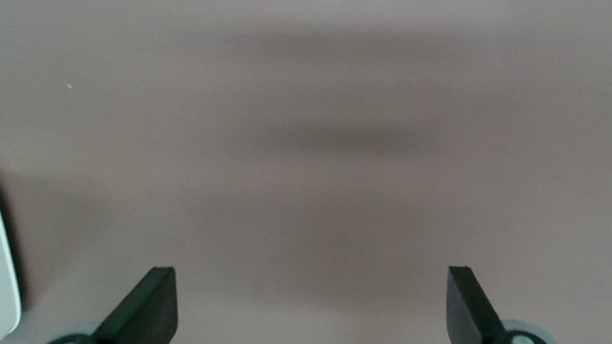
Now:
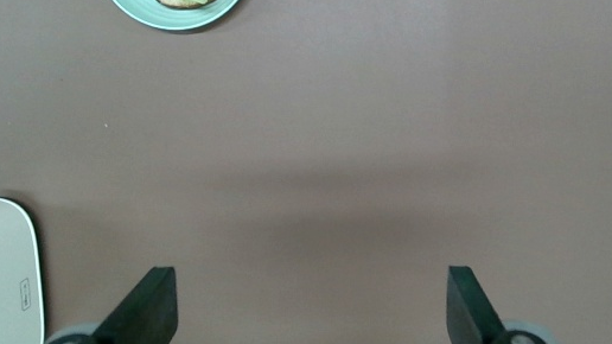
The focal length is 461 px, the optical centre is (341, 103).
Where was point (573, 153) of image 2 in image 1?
out of view
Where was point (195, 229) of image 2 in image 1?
[181, 211]
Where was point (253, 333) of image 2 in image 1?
[247, 319]
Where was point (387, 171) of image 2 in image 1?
[412, 164]
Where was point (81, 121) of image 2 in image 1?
[38, 79]
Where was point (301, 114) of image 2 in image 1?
[311, 89]
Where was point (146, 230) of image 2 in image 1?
[125, 208]
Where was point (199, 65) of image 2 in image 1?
[182, 19]
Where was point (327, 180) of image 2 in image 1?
[339, 169]
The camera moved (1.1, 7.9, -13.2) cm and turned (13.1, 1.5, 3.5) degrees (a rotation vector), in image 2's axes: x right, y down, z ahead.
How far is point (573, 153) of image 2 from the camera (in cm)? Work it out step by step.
In image 1: out of view, so can't triangulate
Depth by eye ≈ 57.7 cm
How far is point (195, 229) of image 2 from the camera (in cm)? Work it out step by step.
In image 1: (181, 211)
Lens distortion: small
With the camera's turn undone = (181, 211) rotated by (-13.1, -1.5, -3.5) degrees = (163, 344)
Disparity in y = 344 - 229 = 115 px
Pixels from centre = 344 - 103 = 241 px
Depth = (focal length × move down - pixels from centre × move ahead) / disparity = (461 × 7.9 - 241 × (-13.2)) / 115 = (3641.9 - (-3181.2)) / 115 = 6823.1 / 115 = 59.3 cm
